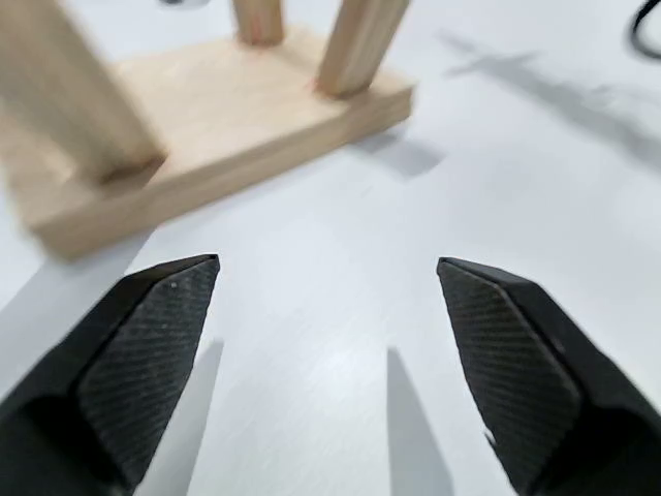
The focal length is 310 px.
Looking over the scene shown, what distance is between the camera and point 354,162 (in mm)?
212

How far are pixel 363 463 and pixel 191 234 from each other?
0.434ft

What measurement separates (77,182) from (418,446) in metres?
0.19

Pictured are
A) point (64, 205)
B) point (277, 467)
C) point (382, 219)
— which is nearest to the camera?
point (277, 467)

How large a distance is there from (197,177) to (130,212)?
37mm

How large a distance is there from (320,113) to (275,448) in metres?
0.18

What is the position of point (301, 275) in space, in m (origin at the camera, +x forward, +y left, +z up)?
(0.158, 0.014, -0.010)

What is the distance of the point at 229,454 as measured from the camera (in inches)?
4.33

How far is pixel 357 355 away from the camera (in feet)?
0.44

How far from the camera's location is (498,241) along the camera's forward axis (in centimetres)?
18.1

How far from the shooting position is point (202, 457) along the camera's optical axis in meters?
0.11

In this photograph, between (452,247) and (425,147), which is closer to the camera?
(452,247)

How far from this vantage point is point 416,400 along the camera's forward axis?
0.409 feet

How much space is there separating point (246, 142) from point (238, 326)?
104 mm

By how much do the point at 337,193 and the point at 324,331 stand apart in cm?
9.0

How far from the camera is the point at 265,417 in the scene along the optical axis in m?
0.12

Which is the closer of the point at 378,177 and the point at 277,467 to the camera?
the point at 277,467

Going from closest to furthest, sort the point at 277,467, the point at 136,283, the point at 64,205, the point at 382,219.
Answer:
the point at 136,283 → the point at 277,467 → the point at 64,205 → the point at 382,219

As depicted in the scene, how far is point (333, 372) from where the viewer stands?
0.429 ft

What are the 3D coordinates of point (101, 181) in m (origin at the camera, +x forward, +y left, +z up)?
(0.153, 0.110, 0.036)

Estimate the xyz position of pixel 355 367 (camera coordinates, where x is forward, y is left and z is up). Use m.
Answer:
(0.134, -0.012, -0.048)

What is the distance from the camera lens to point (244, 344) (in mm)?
135

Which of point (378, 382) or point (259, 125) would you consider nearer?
point (378, 382)
